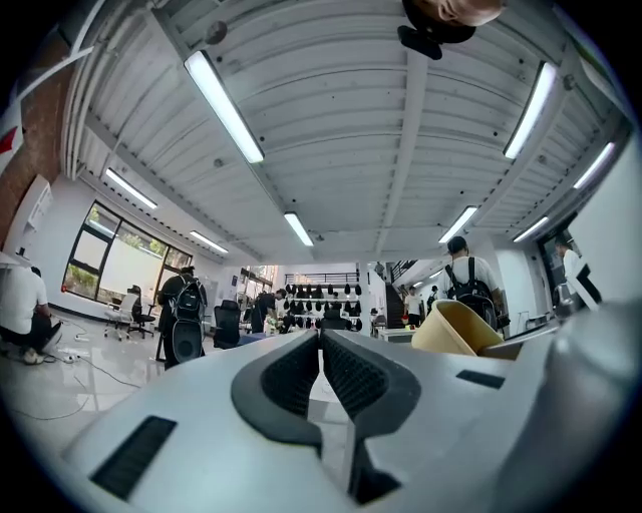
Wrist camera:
[request] How far away from the viewer does pixel <211, 268> sit? Tell me briefly.
[reply] Its depth is about 4.86 m.
[request] How far away from the viewer does pixel <281, 199> sit? Tell me briefly.
[reply] Its depth is about 2.56 m.
[request] How far away from the viewer does pixel <410, 216> sit? Tell me briefly.
[reply] Its depth is about 2.87 m.
[request] How far away from the viewer does pixel <292, 167> sit? Tell me briefly.
[reply] Its depth is about 1.96 m.
[request] How far away from the viewer does pixel <208, 248> sit? Tell me briefly.
[reply] Its depth is about 4.65 m.
[request] How far away from the viewer does pixel <225, 191> sit? Tell me briefly.
[reply] Its depth is about 2.32 m.
